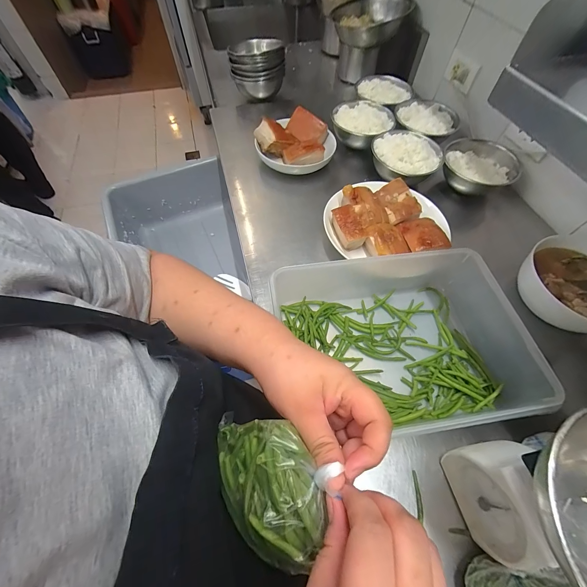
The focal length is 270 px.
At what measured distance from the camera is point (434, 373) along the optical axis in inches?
17.25

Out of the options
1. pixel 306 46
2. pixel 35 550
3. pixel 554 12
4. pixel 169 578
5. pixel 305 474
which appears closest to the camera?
pixel 35 550

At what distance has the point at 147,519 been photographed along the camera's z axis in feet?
0.473

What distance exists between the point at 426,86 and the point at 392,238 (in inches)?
28.77

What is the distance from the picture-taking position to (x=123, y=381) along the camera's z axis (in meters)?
0.175

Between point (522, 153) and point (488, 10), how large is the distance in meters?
0.377

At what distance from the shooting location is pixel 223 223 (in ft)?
3.318

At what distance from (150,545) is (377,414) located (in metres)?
0.146

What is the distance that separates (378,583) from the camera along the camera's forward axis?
0.404ft

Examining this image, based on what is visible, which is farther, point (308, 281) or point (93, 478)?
point (308, 281)

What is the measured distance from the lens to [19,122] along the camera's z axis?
1752 mm

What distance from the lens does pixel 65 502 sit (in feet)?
0.431

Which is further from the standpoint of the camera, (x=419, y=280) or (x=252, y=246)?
(x=252, y=246)

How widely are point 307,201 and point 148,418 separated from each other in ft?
2.026

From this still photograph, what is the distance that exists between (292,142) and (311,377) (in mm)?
649

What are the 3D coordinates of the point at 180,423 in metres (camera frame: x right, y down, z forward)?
(-0.072, 0.083, 0.175)

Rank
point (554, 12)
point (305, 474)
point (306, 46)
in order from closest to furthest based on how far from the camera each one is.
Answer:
point (305, 474)
point (554, 12)
point (306, 46)

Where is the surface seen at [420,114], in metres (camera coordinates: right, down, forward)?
(0.337, -0.475, 0.728)

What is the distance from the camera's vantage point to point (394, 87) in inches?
31.20

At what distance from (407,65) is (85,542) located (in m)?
1.308

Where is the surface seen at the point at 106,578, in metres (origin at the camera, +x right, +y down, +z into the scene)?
(-0.089, 0.136, 0.131)

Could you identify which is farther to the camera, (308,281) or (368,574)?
(308,281)

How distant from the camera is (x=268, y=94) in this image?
0.872 meters
